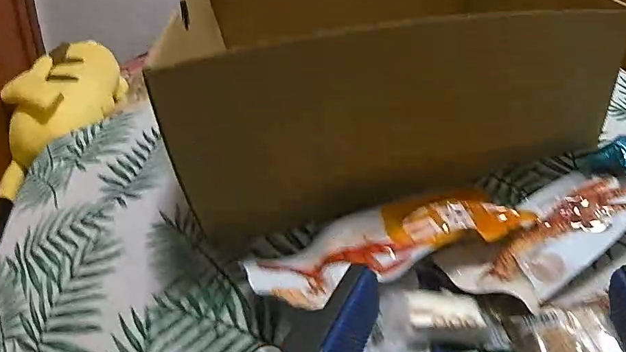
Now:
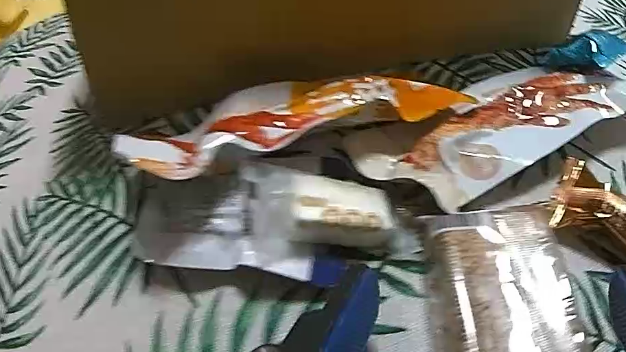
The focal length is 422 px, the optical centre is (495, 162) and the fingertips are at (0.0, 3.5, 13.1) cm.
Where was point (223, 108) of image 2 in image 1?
[329, 236]
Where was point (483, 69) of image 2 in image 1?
[533, 178]
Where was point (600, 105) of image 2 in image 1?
out of view
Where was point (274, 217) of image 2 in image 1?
[396, 328]
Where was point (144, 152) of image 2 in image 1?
[275, 283]
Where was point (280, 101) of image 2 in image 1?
[377, 228]
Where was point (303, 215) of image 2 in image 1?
[417, 323]
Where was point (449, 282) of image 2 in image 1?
out of view
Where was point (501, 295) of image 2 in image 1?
out of view
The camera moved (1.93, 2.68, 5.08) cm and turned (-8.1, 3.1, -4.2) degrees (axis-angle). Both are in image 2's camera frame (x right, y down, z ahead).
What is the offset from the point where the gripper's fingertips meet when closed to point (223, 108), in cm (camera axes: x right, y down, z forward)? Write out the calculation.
Match in image 1: (329, 236)
Lens distortion: too large to triangulate
Estimated depth ~ 15.8 cm
Right of the camera ~ -12.1 cm
Down from the camera ~ -2.4 cm
Offset = (right, down, depth) - fingertips = (-12.1, -2.4, 15.8) - (0.0, 3.5, 13.1) = (-12.1, -5.9, 2.7) cm
Would closing now pinch that exact spot? no
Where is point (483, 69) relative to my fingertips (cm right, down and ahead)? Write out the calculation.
Match in image 1: (533, 178)
Lens distortion: small
With the camera's turn undone = (533, 178) rotated by (8.1, -3.1, 4.2) degrees = (511, 120)
Disparity in y = 120 - 69 = 51 px
Pixels from centre = 120 - 162 = -42 px
Depth = (focal length * move down - pixels from centre * move ahead) / disparity = (422 * 2.68 - (-42) * 5.08) / 51 = (1130.96 - (-213.36)) / 51 = 1344.32 / 51 = 26.4 cm
Right of the camera = (x - centre x) * depth / focal length = (483 - 495) * 26.4 / 422 = -0.8 cm
Down from the camera = (y - centre y) * depth / focal length = (69 - 162) * 26.4 / 422 = -5.8 cm
Offset = (right, down, depth) - fingertips = (-0.8, -5.8, 26.4) - (0.0, 3.5, 13.1) = (-0.8, -9.3, 13.3) cm
Would closing now pinch that exact spot? no
